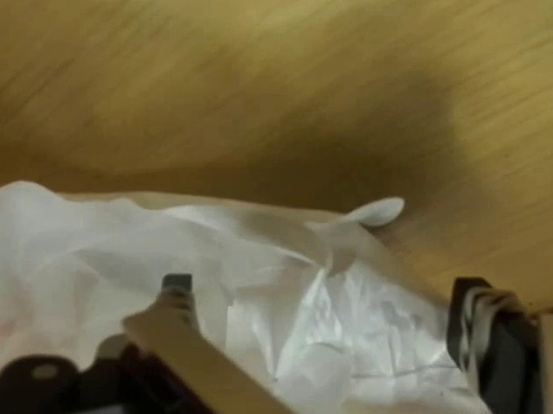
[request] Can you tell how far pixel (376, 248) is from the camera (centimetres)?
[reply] 20.4 centimetres.
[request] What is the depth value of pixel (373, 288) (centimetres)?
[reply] 20.4 centimetres.
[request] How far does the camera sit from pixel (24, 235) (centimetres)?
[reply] 19.7 centimetres.
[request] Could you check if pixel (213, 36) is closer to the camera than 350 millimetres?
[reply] Yes.
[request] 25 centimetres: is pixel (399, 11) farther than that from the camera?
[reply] No.
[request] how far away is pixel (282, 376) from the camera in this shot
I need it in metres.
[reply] 0.221 metres.
